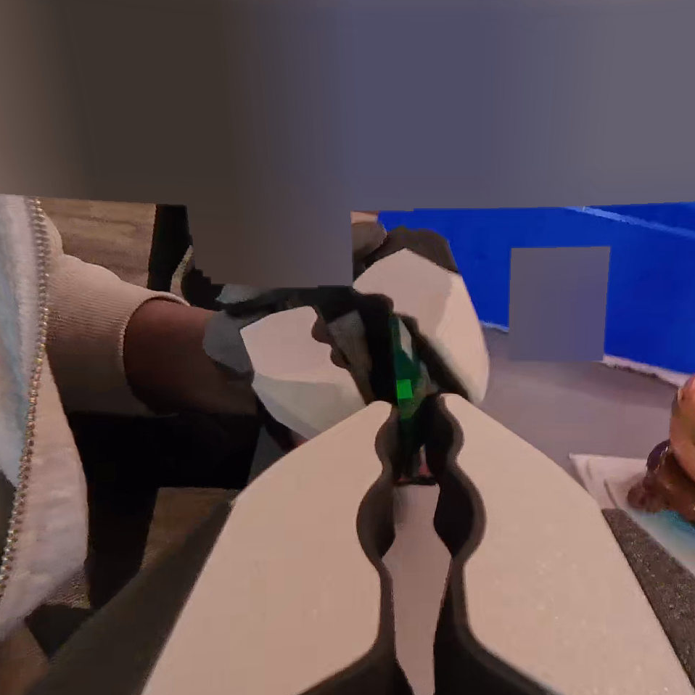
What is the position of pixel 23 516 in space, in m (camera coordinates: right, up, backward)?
(-0.102, -0.056, -0.195)

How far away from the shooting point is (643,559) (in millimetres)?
75

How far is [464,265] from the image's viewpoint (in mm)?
441

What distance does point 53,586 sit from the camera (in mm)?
209

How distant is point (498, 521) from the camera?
0.280ft

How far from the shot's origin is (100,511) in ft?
1.447

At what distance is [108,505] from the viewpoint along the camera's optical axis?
0.439m

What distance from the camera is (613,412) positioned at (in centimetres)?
36.8

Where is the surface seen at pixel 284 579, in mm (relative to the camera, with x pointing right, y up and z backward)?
(-8, -32, -78)

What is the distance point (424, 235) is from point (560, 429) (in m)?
0.180

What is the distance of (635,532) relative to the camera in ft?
0.264

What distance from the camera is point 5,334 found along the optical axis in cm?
20.3

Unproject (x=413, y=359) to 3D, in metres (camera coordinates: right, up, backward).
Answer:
(0.018, -0.005, -0.152)
